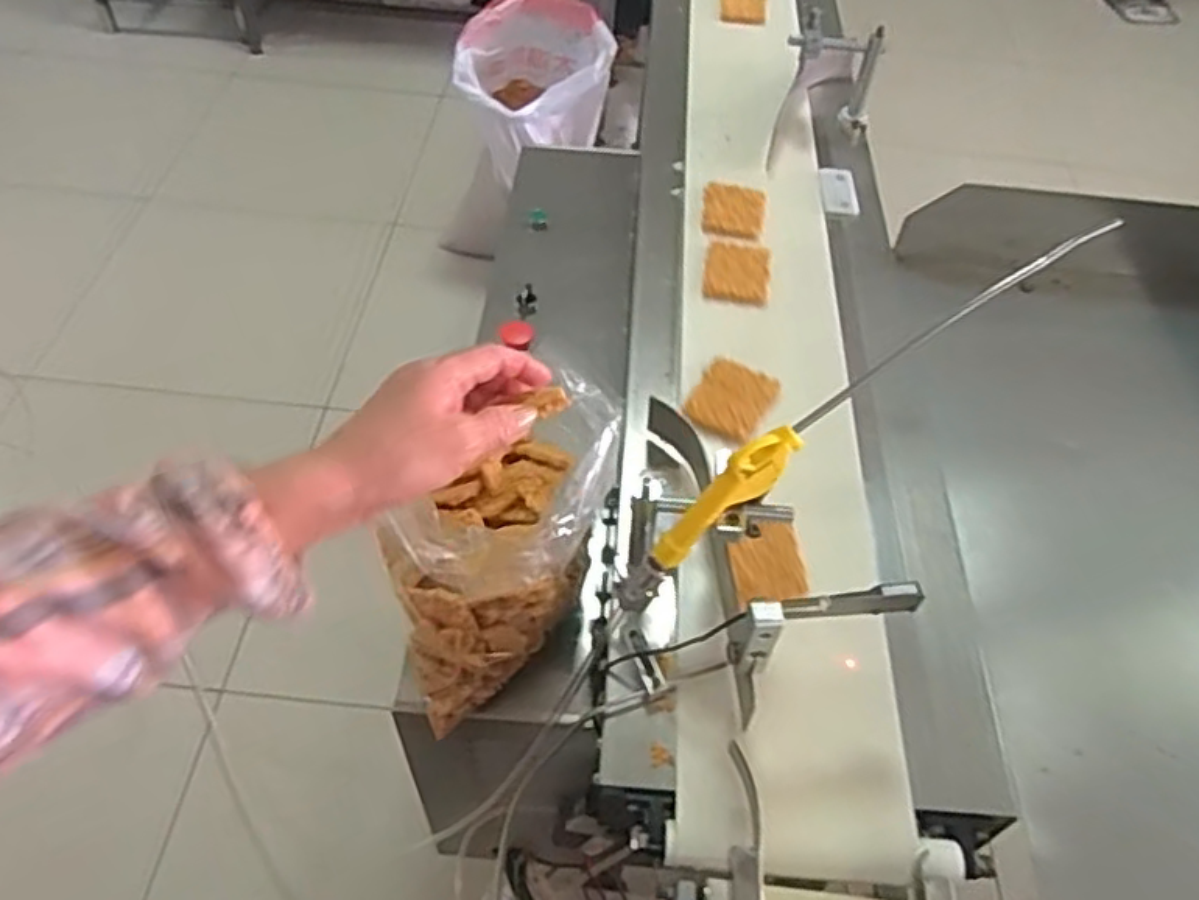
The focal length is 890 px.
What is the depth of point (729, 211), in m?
1.011
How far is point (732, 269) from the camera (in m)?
0.948
